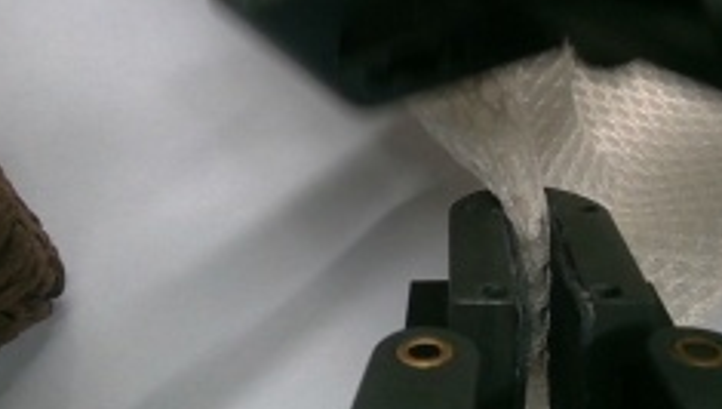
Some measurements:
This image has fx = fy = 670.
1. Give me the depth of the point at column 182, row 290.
about 0.108 m
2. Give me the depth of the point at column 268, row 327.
about 0.106 m
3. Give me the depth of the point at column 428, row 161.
about 0.124 m
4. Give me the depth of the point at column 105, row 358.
about 0.102 m
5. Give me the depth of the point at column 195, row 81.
about 0.130 m
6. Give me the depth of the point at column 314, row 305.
about 0.108 m
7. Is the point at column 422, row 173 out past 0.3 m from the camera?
no
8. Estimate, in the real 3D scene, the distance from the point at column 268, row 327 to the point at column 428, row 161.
about 0.042 m
